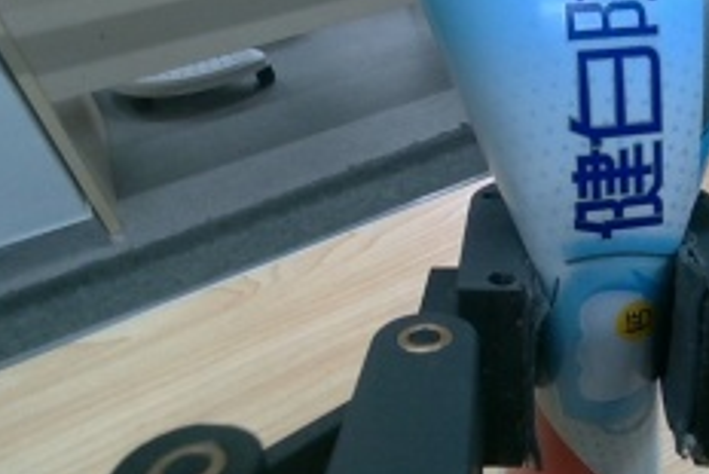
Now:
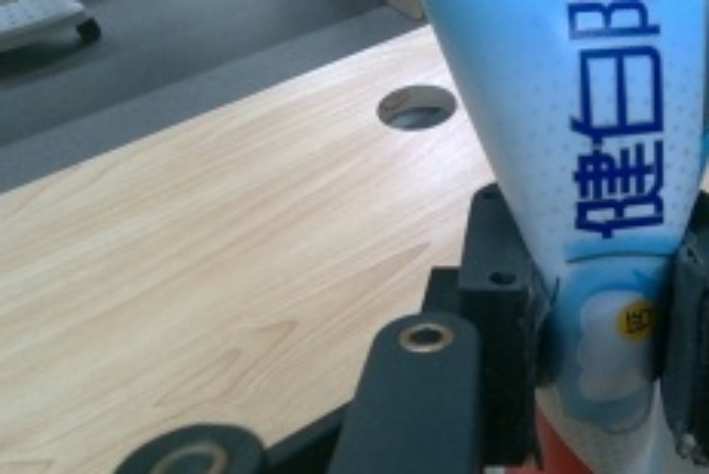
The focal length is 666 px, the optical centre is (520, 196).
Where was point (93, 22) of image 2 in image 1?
[270, 69]
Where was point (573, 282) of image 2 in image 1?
moved
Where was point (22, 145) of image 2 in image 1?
[209, 175]
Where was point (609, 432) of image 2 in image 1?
moved
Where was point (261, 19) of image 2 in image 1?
[412, 72]
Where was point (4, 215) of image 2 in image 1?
[304, 268]
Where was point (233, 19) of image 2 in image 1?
[387, 71]
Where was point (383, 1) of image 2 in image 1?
hidden
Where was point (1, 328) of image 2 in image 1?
[319, 361]
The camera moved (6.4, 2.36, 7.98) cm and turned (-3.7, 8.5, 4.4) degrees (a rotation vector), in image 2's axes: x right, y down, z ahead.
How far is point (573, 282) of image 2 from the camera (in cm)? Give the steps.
Same point in image 1: it moved, so can't triangulate
Depth by eye ≈ 8.6 cm
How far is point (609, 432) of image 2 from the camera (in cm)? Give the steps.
Same point in image 1: it moved, so can't triangulate
Depth by eye ≈ 9.3 cm
